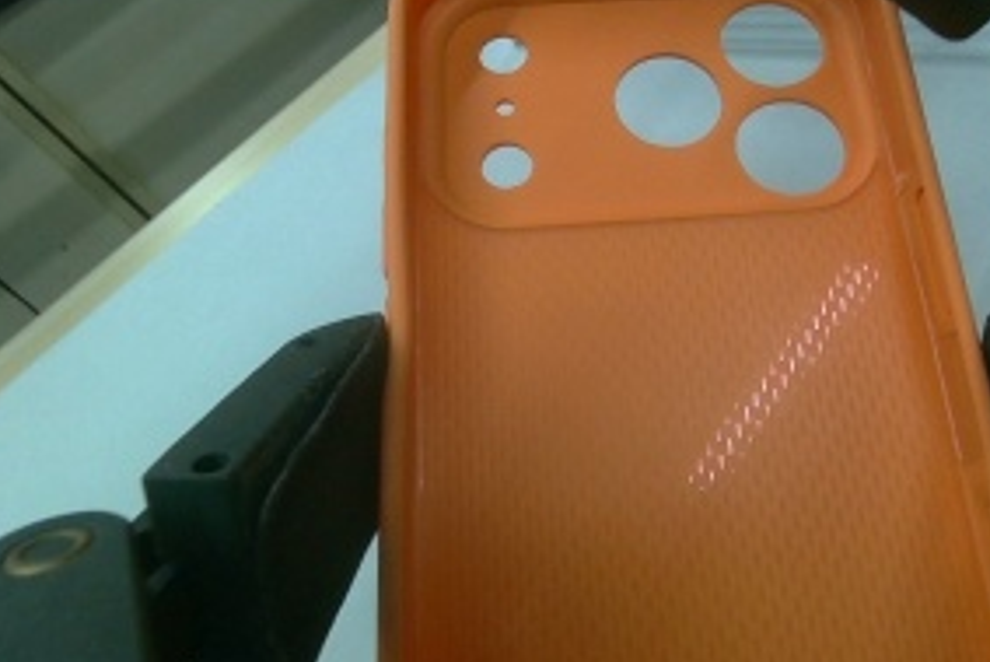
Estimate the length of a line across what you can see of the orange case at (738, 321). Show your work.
True size ≈ 6.9 cm
Opposite edges: (392, 326), (970, 319)
Size in pixels = √((970 - 392)² + (326 - 319)²) = 578 px
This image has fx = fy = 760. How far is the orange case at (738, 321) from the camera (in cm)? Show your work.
Distance = focal length · true size / size in pixels = 760 · 6.9 / 578 = 9.1 cm
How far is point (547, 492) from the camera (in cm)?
8.9
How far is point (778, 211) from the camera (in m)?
0.101
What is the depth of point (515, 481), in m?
0.089
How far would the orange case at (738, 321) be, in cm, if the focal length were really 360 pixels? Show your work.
Distance = focal length · true size / size in pixels = 360 · 6.9 / 578 = 4.3 cm
